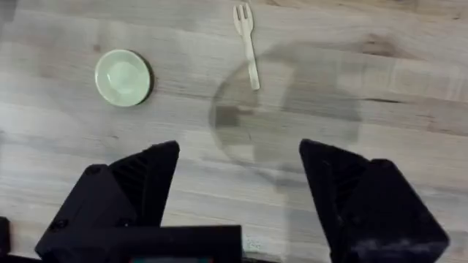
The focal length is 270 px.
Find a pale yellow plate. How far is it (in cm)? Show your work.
Pixel: (122, 77)
Edges: (122, 50), (122, 106)
Size in the image = 106 − 50 = 56 px
Real size ≈ 7.8 cm
Depth = focal length × real size / size in the image = 270 × 7.8 / 56 = 37.6 cm
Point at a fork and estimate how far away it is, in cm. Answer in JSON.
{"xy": [243, 12], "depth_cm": 35.3}
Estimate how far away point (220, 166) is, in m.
0.40
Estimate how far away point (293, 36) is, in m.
0.36
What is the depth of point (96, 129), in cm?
40.6
